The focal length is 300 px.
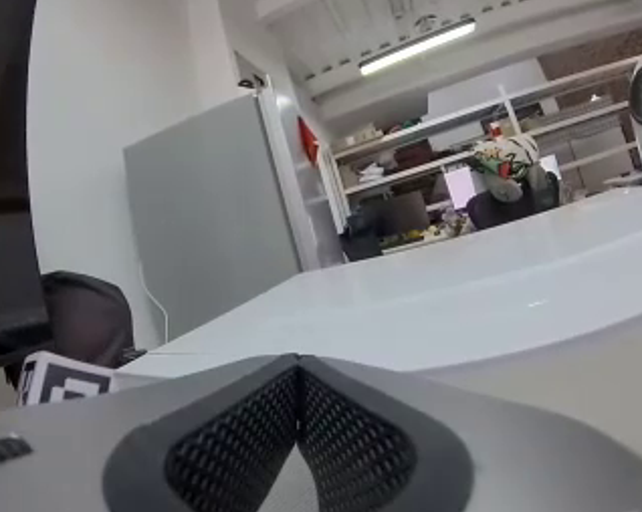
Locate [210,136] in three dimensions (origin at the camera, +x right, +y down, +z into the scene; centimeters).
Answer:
(-30.6, -32.8, 76.6)

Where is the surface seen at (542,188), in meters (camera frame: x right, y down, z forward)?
(1.104, -0.293, 1.321)

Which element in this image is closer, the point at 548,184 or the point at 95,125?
the point at 95,125

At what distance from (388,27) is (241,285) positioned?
10.337 feet

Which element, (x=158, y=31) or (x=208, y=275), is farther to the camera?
(x=158, y=31)

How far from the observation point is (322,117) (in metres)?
3.690

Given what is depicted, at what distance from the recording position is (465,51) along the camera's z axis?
2994 mm

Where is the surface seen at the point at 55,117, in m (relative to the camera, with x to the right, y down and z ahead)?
(-0.810, -0.388, 0.668)

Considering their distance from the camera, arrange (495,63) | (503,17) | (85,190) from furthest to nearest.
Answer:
(495,63) → (503,17) → (85,190)

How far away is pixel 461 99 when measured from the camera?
3677 millimetres

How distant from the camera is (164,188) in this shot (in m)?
0.813

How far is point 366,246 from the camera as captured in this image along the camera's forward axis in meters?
2.588

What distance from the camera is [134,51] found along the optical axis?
979mm

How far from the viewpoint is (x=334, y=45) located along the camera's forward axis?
107.21 inches

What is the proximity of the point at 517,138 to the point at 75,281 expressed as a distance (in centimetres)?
184.5

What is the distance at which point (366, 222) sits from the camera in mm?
2732

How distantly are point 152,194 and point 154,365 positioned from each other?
810 millimetres

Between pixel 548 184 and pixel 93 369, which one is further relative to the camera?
pixel 548 184

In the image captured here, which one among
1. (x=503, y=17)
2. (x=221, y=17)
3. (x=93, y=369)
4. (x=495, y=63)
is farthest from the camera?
(x=495, y=63)

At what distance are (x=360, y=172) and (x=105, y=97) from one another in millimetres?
2904

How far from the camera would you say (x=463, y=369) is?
0.324ft

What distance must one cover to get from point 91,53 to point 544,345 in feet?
4.504

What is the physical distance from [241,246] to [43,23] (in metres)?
1.030
